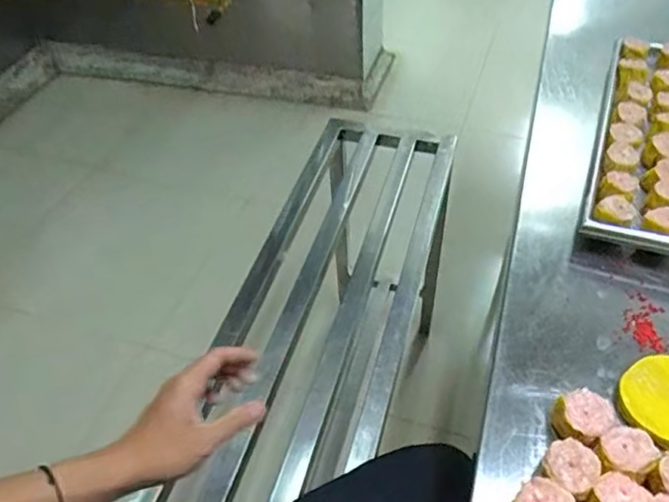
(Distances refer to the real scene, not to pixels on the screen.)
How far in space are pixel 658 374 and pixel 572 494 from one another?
0.475 ft

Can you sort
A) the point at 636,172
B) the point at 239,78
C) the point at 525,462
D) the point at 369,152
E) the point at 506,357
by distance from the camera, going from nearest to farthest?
1. the point at 525,462
2. the point at 506,357
3. the point at 636,172
4. the point at 369,152
5. the point at 239,78

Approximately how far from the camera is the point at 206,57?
226.2 cm

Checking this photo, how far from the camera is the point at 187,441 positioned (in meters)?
0.49

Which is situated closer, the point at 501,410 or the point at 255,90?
the point at 501,410

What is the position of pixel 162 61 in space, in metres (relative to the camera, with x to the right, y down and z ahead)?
(-0.694, -0.770, 2.327)

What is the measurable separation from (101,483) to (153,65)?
2.19 metres

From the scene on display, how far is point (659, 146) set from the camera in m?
0.61

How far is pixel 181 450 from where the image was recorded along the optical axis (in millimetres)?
489

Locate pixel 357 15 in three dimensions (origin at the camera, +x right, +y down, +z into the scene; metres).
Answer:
(0.084, -0.849, 2.020)

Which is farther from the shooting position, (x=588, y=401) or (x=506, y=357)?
(x=506, y=357)

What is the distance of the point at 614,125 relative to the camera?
63.9 cm

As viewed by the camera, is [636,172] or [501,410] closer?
[501,410]

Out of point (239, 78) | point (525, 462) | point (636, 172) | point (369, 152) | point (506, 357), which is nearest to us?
point (525, 462)

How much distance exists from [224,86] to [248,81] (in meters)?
0.11

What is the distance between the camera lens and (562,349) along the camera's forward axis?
480 millimetres

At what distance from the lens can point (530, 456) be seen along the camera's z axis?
1.394 feet

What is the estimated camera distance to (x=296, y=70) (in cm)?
243.4

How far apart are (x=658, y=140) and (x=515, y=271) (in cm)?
25.4

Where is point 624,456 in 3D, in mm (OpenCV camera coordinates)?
(206, 146, 387)

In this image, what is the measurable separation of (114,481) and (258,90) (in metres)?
2.25

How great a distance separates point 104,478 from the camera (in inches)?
18.33

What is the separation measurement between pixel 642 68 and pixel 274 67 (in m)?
1.90
